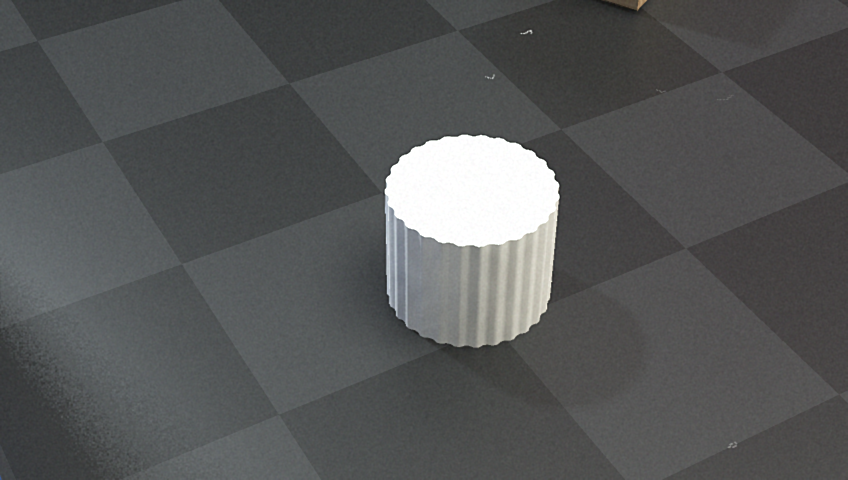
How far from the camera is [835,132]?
33.4cm

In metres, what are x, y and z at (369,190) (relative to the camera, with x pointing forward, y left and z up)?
(0.317, 0.012, 0.011)

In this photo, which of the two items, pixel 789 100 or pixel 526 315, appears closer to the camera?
pixel 526 315

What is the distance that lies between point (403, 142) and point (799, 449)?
11.8cm

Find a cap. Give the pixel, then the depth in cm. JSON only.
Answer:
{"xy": [470, 239], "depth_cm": 26.4}

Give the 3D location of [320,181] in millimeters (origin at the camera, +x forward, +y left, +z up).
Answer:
(319, 23, 13)

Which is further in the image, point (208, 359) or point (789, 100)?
point (789, 100)

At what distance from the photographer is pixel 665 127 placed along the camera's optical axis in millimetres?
335

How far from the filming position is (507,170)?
279mm

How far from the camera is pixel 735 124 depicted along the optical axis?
33.6 centimetres

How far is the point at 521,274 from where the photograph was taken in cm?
27.2

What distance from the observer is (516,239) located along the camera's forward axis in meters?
0.26

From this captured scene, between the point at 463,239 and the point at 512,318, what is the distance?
0.076 ft

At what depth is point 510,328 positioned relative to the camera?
280 millimetres

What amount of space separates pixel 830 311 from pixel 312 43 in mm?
147

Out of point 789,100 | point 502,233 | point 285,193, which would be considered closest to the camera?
point 502,233

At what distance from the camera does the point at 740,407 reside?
269 millimetres
